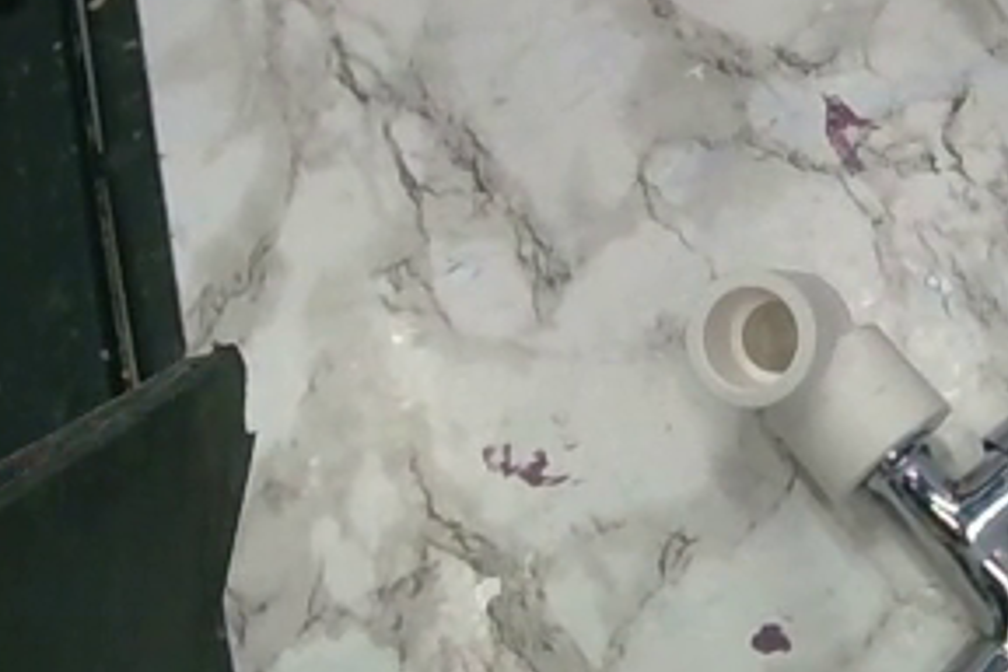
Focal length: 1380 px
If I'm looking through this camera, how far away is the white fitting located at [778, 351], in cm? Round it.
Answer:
around 34 centimetres
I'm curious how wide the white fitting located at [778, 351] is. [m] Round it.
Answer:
around 0.03 metres
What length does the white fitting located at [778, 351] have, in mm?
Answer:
around 57 millimetres
